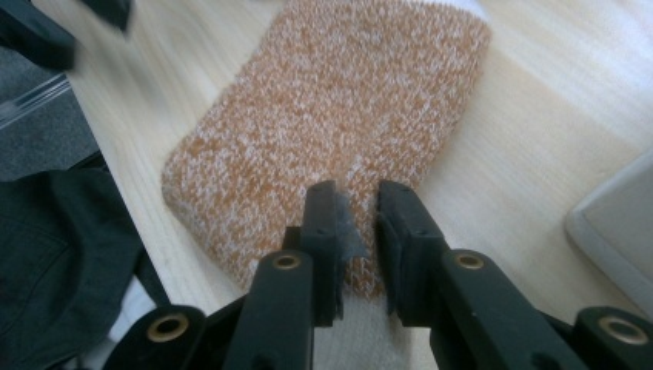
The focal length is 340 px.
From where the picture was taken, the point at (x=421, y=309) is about 7.9 centimetres away.
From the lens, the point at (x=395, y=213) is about 8.8 centimetres away.
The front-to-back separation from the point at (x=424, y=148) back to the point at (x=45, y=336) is 9.6 centimetres.
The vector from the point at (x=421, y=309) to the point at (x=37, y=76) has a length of 150.5 centimetres.
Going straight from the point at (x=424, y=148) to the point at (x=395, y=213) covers 4.3 centimetres.
